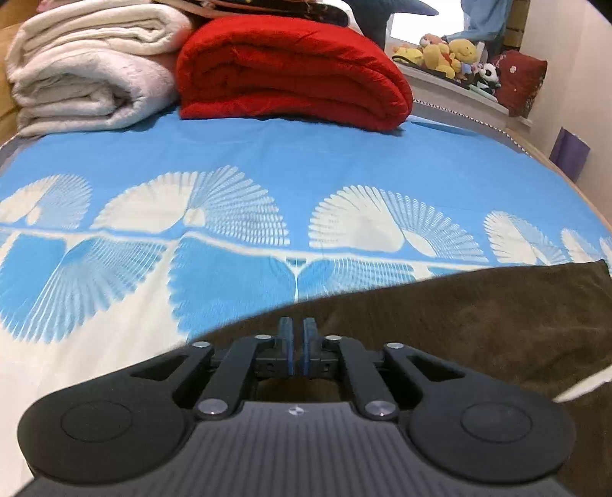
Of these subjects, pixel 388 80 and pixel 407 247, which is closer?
pixel 407 247

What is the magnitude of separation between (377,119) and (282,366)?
688mm

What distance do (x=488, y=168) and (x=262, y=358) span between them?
0.820 meters

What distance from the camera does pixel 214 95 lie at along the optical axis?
0.554 meters

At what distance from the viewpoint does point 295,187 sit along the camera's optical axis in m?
0.417

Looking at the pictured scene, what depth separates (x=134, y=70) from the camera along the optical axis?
1.447ft

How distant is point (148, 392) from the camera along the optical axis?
6.0 cm

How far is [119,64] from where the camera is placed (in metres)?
0.422

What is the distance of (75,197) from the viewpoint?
34.4 cm

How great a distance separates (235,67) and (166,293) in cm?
50.6

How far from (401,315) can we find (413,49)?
1518mm

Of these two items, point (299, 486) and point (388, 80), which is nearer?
point (299, 486)

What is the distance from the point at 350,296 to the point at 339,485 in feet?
0.752

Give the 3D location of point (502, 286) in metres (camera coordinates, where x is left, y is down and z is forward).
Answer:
(-0.265, 0.040, 0.302)

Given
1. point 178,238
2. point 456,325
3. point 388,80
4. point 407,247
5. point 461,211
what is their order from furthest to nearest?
point 388,80
point 461,211
point 407,247
point 178,238
point 456,325

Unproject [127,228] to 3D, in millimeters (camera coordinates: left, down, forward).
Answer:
(217, -35, 311)

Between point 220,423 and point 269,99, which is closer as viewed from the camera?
point 220,423

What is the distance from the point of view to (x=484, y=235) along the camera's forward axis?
1.355ft

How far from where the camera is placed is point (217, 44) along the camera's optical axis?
1.462 ft

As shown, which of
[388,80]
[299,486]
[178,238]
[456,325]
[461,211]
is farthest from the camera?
[388,80]

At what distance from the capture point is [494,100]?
103.2 cm

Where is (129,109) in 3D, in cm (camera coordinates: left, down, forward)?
(38.2, -32.8, 49.0)

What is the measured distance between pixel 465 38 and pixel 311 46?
1.437m
